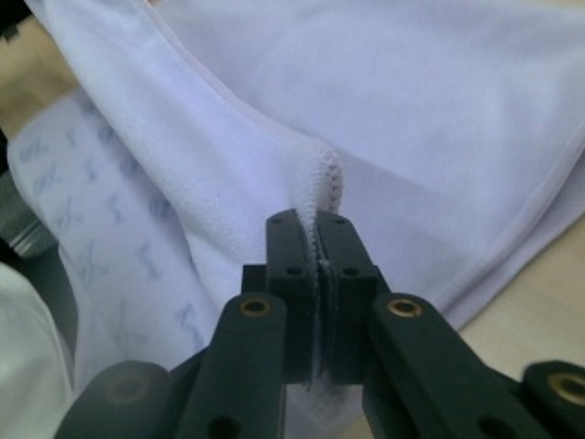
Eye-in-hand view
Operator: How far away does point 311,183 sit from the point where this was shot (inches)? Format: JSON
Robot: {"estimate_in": 4.6}
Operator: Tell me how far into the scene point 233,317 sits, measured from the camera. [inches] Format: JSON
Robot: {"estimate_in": 2.6}
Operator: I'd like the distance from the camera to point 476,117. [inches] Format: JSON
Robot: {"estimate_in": 8.0}
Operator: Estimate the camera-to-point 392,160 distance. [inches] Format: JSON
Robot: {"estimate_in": 8.1}
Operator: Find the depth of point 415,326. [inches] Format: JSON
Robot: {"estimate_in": 2.6}
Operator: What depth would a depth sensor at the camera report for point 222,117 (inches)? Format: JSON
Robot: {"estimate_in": 6.3}
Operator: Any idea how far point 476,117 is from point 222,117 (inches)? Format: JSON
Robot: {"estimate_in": 5.0}
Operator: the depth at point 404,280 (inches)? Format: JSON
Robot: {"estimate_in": 6.7}
